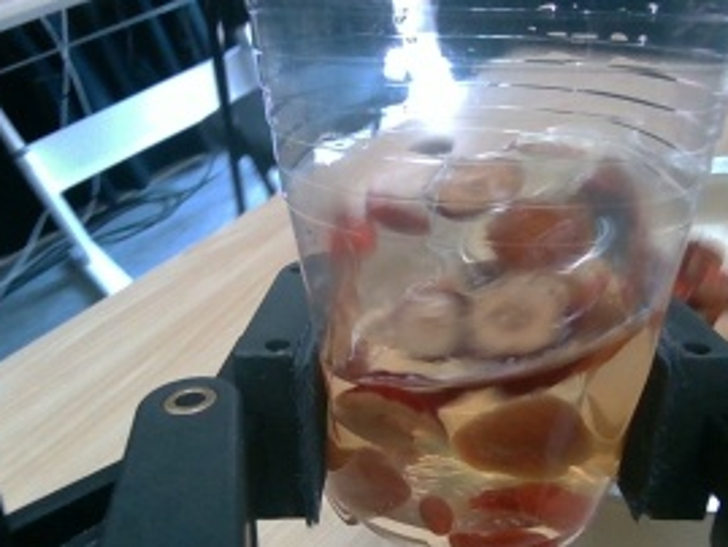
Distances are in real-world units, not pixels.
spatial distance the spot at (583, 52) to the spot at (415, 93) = 18 millimeters.
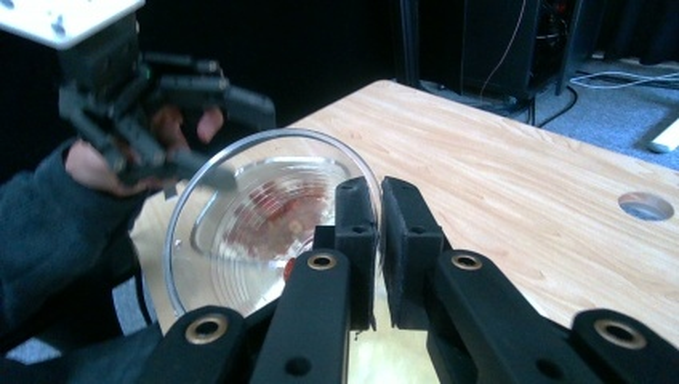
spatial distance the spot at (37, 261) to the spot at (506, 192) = 527 millimeters.
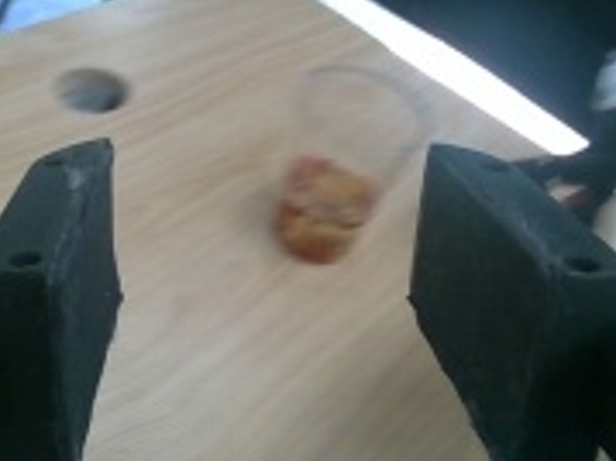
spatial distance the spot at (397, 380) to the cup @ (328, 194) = 100 millimeters.
